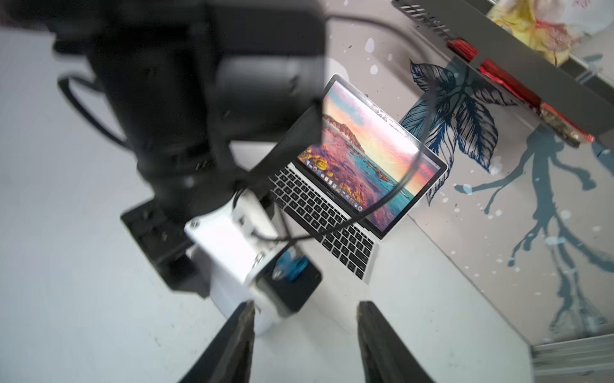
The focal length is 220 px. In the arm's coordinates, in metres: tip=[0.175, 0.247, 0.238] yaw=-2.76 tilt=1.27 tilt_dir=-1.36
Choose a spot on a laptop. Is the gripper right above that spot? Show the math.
Laptop: pixel (346, 172)
Going straight down, the gripper lands at: (210, 371)
Gap right in the image: about 0.181 m
Gap up in the image: about 0.335 m
Image right, in the arm's axes = (cos(yaw), sin(yaw)) = (cos(-2.76), sin(-2.76)) = (-0.928, -0.372)
Image up, in the arm's axes = (-sin(yaw), cos(yaw)) = (0.372, -0.928)
Move = gap right * image right + gap up * image up = 0.181 * (-0.928, -0.372) + 0.335 * (0.372, -0.928) = (-0.043, -0.378) m
Goal = tip + move = (0.175, 0.247) + (-0.043, -0.378) = (0.132, -0.131) m
Length of the move = sqrt((-0.043)^2 + (-0.378)^2) = 0.380 m
Lined up (within 0.02 m)? 0.380 >= 0.02, so no
